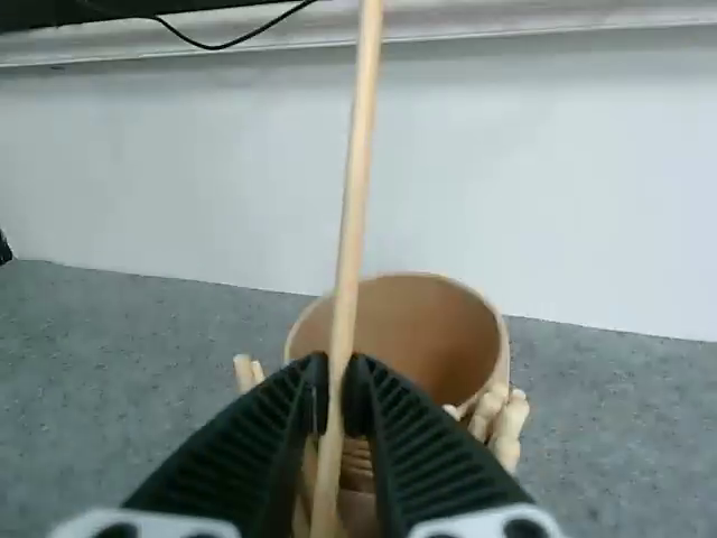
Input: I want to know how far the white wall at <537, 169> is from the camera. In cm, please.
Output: About 38.0 cm.
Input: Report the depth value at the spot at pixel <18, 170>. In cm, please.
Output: About 57.4 cm.
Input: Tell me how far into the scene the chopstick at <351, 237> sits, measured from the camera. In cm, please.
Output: About 11.9 cm.
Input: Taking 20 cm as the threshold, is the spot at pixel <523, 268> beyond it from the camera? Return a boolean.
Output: True
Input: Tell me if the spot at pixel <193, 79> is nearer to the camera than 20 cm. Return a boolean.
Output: False
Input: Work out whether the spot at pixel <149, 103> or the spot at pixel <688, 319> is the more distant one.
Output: The spot at pixel <149, 103>.
